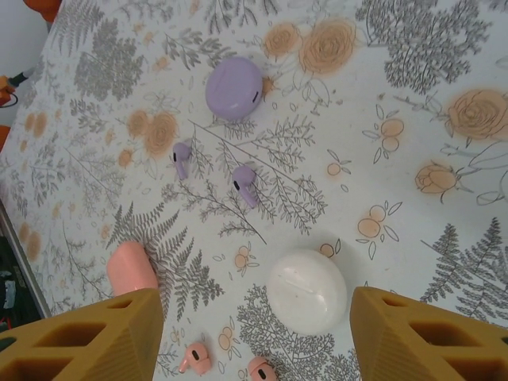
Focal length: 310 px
Going by the picture, should the flowered cloth @ (444, 198) be shifted left or right to make it more off-centre?
right
Starting at the middle of the photo, does the path to the flowered cloth @ (444, 198) head away from or towards the right border?
towards
